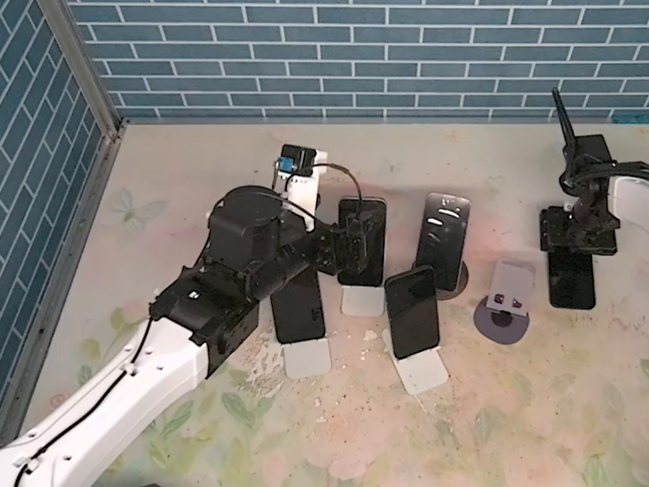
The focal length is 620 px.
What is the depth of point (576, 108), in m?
1.269
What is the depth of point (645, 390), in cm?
89.9
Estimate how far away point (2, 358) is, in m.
0.922
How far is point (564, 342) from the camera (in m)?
0.947
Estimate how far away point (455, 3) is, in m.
1.073
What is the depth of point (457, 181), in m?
1.150
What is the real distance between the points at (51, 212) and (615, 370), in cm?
95.9
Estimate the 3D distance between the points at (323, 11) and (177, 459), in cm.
73.7
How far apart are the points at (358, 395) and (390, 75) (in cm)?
59.8
